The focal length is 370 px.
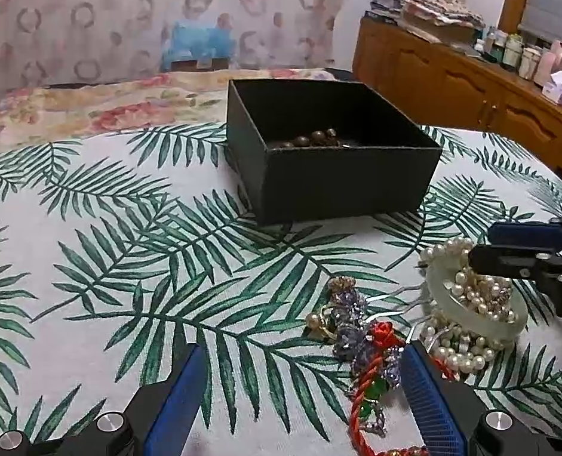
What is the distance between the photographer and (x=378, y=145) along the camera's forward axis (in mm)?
310

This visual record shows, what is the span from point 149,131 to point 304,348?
0.254m

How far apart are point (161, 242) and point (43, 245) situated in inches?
3.29

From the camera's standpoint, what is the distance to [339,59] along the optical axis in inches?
85.30

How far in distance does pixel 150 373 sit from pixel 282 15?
214.2 cm

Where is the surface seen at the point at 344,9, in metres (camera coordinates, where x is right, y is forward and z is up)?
(0.367, 1.954, 1.357)

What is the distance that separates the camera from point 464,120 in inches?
56.09

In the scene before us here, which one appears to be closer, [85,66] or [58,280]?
[58,280]

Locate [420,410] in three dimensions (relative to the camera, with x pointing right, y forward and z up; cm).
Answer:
(4.0, 9.2, -5.3)

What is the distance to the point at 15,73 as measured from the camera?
152.1 centimetres

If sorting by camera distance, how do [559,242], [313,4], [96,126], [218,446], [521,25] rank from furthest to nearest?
[313,4] > [521,25] > [96,126] > [559,242] > [218,446]

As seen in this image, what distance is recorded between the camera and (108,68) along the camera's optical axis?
175.0cm

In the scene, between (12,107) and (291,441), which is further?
(12,107)

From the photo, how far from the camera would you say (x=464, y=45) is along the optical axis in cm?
150.5

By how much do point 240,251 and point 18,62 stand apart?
7.010 ft

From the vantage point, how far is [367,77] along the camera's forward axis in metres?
2.095

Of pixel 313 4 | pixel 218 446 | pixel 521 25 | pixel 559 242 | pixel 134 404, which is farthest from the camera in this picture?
pixel 313 4

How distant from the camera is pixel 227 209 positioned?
0.813ft

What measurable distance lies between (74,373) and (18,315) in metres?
0.055

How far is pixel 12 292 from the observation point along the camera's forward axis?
173mm

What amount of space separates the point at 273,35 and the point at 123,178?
197.7 centimetres

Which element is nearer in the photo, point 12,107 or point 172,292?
point 172,292

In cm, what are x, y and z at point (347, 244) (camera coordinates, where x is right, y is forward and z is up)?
(4.3, 23.3, -1.0)
